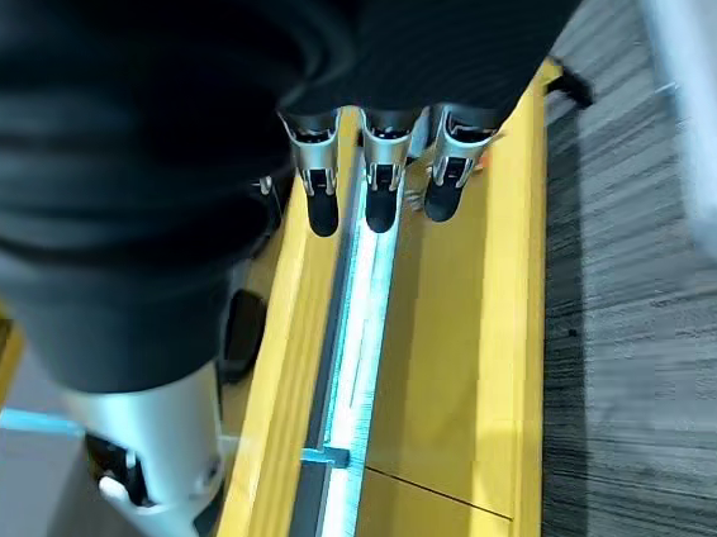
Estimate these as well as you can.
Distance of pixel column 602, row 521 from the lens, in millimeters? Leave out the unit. 486
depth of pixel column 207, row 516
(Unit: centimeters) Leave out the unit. 8.7
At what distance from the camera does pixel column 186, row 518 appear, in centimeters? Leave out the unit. 8.0
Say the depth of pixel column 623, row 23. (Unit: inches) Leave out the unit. 27.8
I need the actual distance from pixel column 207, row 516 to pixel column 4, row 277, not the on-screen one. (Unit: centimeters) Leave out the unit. 6.7
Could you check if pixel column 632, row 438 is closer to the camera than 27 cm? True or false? false
